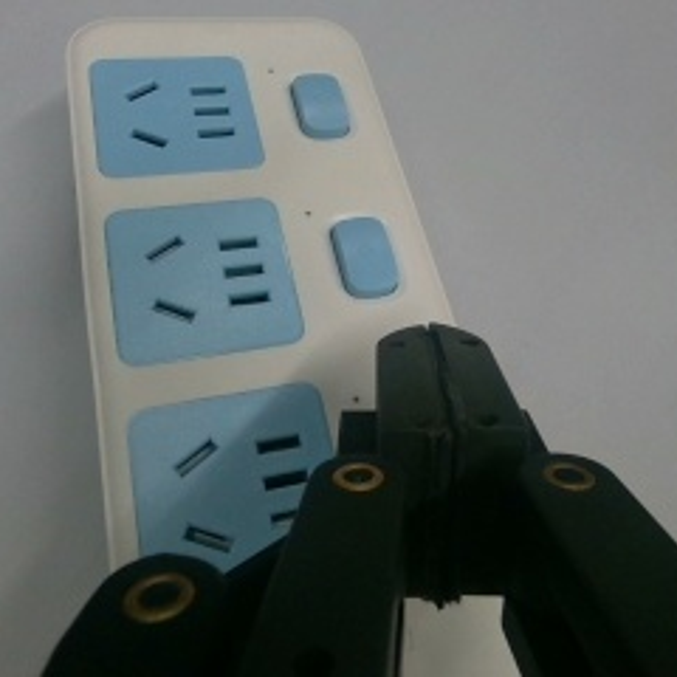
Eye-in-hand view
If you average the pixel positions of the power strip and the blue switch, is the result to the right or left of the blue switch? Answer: Left.
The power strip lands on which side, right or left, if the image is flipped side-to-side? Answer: Right.
